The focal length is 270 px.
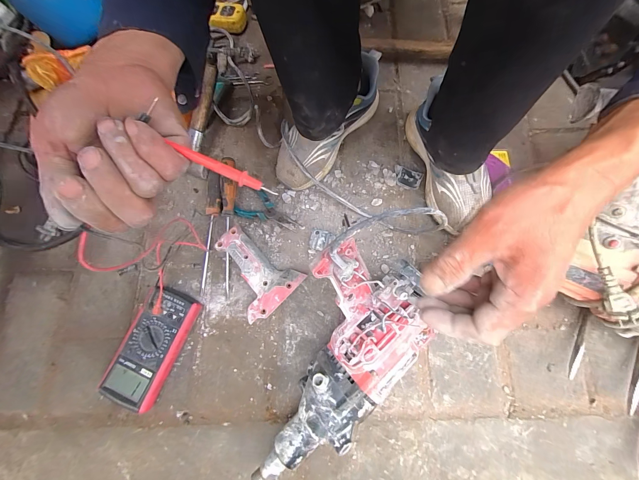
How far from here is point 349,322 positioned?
0.364 m

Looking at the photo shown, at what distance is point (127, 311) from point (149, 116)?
43.9 centimetres

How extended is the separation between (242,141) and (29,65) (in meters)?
0.399

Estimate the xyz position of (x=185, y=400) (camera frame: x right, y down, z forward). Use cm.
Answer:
(-22.3, 26.6, 45.4)

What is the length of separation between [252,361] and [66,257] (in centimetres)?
41.8

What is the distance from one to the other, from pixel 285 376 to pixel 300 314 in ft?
0.333

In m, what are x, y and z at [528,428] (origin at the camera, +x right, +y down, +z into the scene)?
(0.321, 0.289, 0.420)

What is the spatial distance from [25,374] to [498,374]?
32.15 inches

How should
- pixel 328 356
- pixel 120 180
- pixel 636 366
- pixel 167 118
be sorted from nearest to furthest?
pixel 120 180
pixel 167 118
pixel 328 356
pixel 636 366

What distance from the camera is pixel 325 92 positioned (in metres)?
0.364

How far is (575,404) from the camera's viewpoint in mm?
424

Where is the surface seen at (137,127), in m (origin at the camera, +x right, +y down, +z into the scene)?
(-0.121, -0.075, 0.182)

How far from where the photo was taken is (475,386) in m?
0.434

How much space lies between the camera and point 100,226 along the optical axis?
0.647ft

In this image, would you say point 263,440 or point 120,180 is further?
point 263,440

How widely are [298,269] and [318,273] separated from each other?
21.7cm

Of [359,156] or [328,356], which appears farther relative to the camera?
[359,156]

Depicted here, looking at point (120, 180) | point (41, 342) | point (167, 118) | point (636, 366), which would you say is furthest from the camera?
point (41, 342)

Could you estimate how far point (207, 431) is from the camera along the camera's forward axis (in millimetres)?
441

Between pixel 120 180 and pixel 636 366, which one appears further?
pixel 636 366

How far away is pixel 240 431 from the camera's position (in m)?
0.436

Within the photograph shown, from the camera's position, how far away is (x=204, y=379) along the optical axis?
45.8 centimetres

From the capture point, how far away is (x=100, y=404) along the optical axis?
46.1 centimetres
